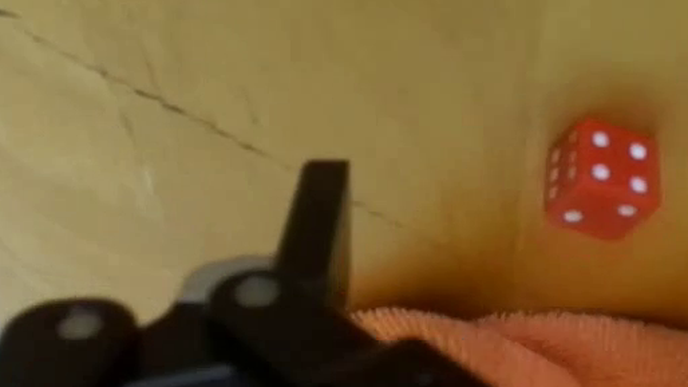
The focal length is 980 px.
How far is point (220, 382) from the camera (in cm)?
11.2
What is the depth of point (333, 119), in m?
0.185
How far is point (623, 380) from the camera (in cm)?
22.1
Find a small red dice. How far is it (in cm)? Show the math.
Location: (601, 181)
Edges: (547, 163), (658, 196)
Size in the image = sqrt((658 - 547)**2 + (196 - 163)**2) = 116 px
True size ~ 2.1 cm
Distance from the camera = focal length * true size / size in the image = 980 * 2.1 / 116 = 17.7 cm
